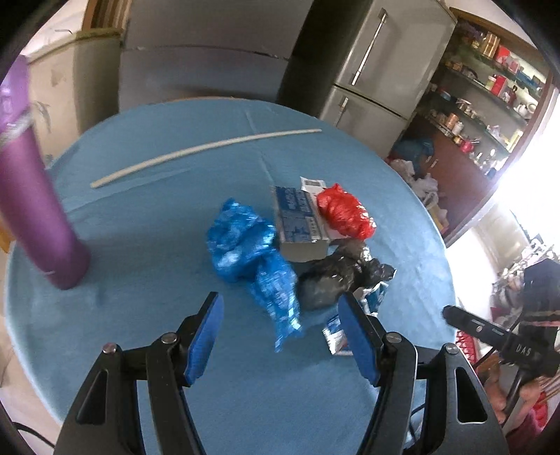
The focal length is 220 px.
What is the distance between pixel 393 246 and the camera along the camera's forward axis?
1.074 feet

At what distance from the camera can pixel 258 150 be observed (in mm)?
376

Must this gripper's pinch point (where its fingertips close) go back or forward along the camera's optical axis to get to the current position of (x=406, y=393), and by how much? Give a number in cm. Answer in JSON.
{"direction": "back", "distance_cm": 8.9}

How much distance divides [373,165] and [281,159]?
0.956 ft

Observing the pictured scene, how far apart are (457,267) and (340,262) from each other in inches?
79.17

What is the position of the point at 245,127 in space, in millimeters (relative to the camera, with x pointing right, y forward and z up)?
(-76, 431, 252)

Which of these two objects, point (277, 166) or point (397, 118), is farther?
point (397, 118)

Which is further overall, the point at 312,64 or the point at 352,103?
the point at 312,64

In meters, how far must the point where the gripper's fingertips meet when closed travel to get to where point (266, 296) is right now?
0.041

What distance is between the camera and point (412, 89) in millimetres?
713

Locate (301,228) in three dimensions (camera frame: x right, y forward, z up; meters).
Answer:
(0.023, 0.229, 0.012)

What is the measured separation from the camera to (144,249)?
0.649 ft

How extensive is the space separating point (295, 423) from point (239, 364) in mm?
77

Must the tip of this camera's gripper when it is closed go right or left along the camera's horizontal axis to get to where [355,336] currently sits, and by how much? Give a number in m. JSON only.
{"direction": "right", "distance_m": 0.032}

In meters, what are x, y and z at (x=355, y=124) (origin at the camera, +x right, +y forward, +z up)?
(0.343, 0.835, 0.527)

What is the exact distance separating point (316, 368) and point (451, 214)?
1.544 meters

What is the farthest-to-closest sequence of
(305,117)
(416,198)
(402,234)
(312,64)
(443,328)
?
(312,64) → (305,117) → (416,198) → (402,234) → (443,328)

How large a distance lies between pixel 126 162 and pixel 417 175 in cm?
171.4

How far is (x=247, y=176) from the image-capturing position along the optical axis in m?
0.319

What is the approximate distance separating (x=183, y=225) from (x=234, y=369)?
16.4 cm

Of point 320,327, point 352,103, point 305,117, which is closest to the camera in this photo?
point 320,327

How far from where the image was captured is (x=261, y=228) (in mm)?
184

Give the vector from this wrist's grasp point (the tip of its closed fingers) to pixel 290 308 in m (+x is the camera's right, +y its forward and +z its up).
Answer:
(0.008, 0.029, -0.018)

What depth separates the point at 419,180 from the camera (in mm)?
1242

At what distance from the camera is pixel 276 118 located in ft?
1.686

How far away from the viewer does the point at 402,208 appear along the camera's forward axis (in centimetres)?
42.5
